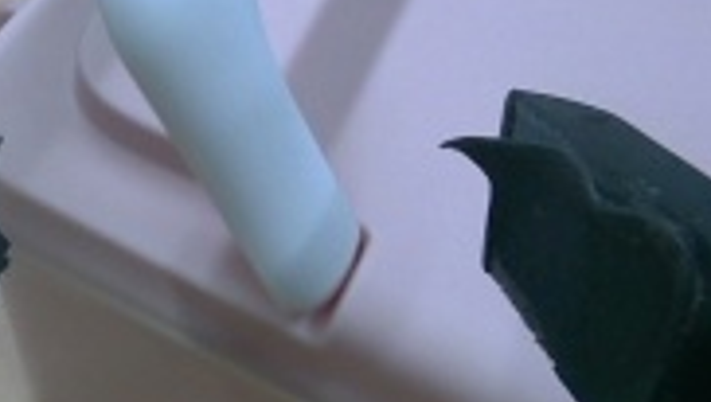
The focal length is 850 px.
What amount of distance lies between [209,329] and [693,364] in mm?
89

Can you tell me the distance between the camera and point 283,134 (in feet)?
0.381

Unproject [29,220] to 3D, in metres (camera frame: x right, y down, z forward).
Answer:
(-0.060, 0.004, 0.150)

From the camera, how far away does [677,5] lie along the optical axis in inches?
7.88

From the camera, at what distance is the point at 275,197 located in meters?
0.121

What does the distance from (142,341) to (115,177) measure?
35 mm

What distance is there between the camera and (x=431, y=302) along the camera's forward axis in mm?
149

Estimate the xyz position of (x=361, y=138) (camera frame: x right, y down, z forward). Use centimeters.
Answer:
(0.0, -1.2, 16.2)

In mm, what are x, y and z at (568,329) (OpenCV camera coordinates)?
(22, 14, 99)

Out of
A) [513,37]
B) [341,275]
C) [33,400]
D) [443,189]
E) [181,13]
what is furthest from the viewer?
[33,400]

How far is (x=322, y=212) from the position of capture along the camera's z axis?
0.426ft

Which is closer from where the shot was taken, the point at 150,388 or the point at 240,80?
the point at 240,80

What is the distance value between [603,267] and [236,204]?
51mm

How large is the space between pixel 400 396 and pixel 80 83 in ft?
0.267

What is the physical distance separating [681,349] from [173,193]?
3.76 inches

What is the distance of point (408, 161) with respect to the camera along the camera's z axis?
0.531ft

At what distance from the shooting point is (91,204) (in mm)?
149

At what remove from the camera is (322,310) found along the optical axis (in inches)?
5.74

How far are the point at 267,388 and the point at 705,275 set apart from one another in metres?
0.094

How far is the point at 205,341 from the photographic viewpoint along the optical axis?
15.4cm

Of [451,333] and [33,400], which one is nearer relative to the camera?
[451,333]

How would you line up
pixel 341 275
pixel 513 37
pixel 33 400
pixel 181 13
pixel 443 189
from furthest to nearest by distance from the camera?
1. pixel 33 400
2. pixel 513 37
3. pixel 443 189
4. pixel 341 275
5. pixel 181 13

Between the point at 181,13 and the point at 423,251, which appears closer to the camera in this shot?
the point at 181,13
